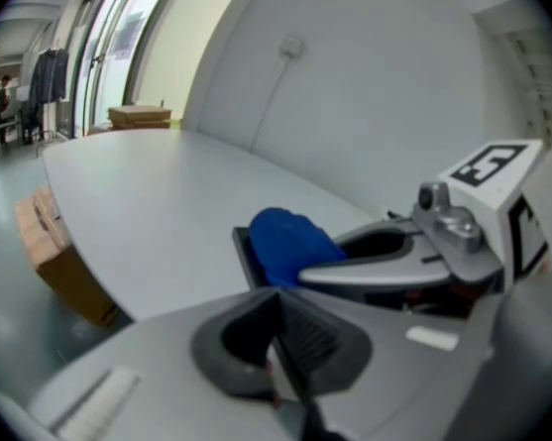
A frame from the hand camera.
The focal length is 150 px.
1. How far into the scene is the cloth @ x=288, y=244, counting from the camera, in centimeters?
approximately 11.2cm
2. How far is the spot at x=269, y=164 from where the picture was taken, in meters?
approximately 0.561m
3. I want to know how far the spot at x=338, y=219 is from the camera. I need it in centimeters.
approximately 36.5cm
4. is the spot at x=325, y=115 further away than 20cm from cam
yes
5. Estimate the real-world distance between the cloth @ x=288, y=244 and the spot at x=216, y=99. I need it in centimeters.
approximately 73.3cm
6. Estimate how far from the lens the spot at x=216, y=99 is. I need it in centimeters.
approximately 51.7cm
